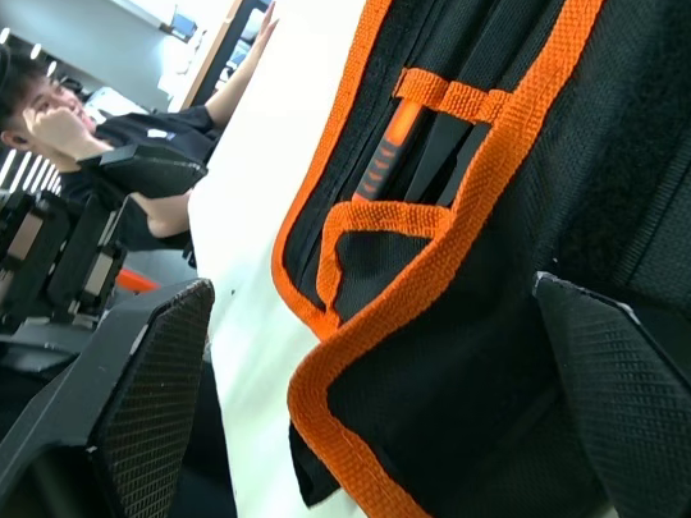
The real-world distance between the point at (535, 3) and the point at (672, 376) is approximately 10 cm.
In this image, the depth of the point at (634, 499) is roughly 7 cm.
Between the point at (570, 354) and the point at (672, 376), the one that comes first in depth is the point at (672, 376).
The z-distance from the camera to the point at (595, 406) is 8 cm.
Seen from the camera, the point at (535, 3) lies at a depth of 12 cm.
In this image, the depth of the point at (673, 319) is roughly 7 cm.
